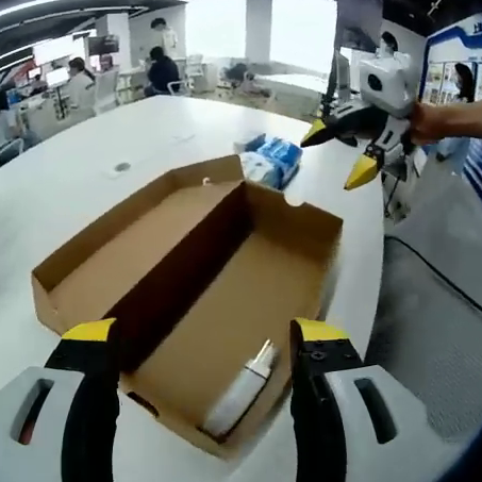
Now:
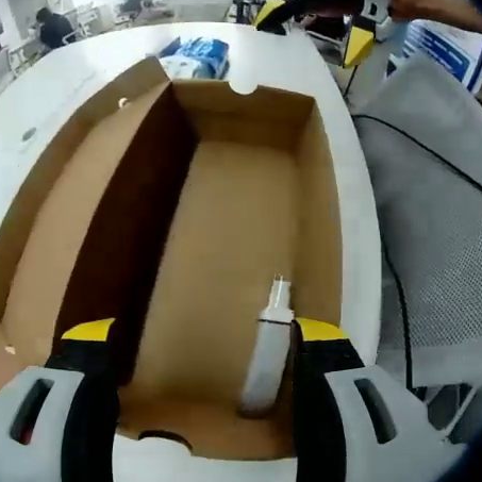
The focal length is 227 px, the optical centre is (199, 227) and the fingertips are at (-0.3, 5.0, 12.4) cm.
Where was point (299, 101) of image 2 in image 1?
[330, 221]
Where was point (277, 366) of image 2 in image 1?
[244, 400]
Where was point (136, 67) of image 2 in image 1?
[223, 160]
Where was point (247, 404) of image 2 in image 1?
[209, 421]
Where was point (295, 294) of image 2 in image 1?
[277, 359]
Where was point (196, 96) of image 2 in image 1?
[259, 197]
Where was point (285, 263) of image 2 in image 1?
[281, 336]
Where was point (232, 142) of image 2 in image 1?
[276, 240]
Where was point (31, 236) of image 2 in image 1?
[96, 254]
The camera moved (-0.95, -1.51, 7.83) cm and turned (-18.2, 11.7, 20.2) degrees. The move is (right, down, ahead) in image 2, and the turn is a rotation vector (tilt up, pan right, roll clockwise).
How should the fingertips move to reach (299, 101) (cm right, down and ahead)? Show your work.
Match in image 1: (330, 221)
Lens distortion: noticeable, but triangulation still works here
Corrected for the turn = (330, 221) rotated by (18.2, -11.7, -20.2) degrees = (261, 113)
Shift in x = 261 − 299 = -38 px
Pixels from centre = 261 − 199 = 62 px
Depth = (focal length × move right − pixels from centre × move ahead) ÷ shift = (227 × (-0.95) − 62 × 7.83) ÷ (-38) = (-215.65 − 485.46) ÷ (-38) = -701.11 ÷ (-38) = 18.5 cm
Right of the camera ≈ 10.1 cm
Down from the camera ≈ -12.6 cm
From the fingertips = (right, down, depth) − fingertips = (10.1, -12.6, 18.5) − (-0.3, 5.0, 12.4) = (10.4, -17.6, 6.1) cm
Between the fingers? no
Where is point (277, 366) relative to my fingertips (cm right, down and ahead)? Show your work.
Match in image 1: (244, 400)
Lens distortion: too large to triangulate
Depth by eye ≈ 14.1 cm
Right of the camera ≈ 5.9 cm
Down from the camera ≈ 10.6 cm
From the fingertips = (right, down, depth) − fingertips = (5.9, 10.6, 14.1) − (-0.3, 5.0, 12.4) = (6.2, 5.6, 1.7) cm
Between the fingers? no
